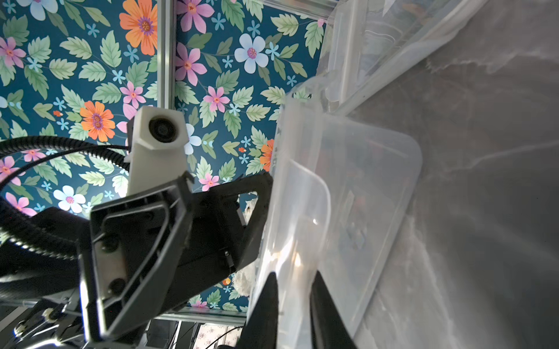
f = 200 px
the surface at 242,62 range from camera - 535 millimeters
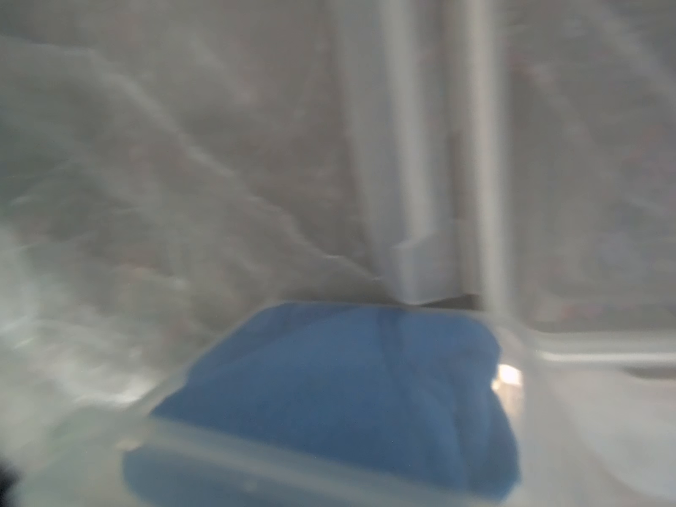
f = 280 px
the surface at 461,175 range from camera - 88 millimeters
